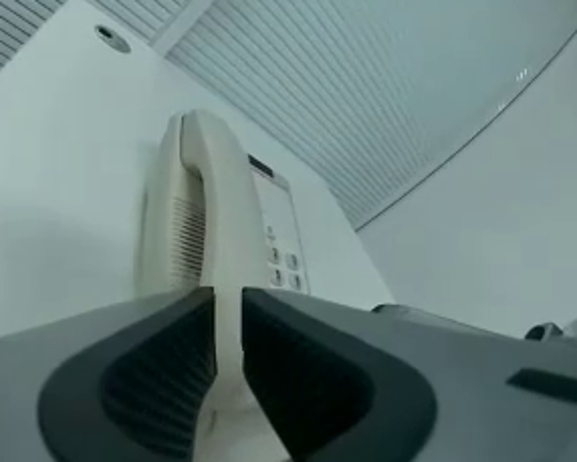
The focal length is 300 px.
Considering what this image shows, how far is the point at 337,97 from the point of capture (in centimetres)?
73.8

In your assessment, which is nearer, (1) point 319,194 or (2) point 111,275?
(2) point 111,275

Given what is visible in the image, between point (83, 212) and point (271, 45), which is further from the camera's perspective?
point (271, 45)

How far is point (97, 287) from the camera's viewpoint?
0.532 ft

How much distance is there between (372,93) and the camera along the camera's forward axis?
769 millimetres

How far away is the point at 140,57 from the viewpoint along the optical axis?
1.251ft

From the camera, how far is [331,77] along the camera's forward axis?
26.79 inches

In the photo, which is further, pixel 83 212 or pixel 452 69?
pixel 452 69

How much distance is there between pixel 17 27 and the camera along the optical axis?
1.043ft

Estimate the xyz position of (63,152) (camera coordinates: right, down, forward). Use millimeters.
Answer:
(-165, -50, 182)

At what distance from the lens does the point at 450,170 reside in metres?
1.174

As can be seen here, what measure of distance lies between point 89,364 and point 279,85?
2.259 feet

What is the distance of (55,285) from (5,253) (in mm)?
32

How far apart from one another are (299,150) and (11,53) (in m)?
0.735

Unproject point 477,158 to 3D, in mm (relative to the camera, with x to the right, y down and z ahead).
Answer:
(752, -246, 1125)

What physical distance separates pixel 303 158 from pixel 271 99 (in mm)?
240

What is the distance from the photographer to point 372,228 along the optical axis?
4.307 feet

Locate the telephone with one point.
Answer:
(210, 212)
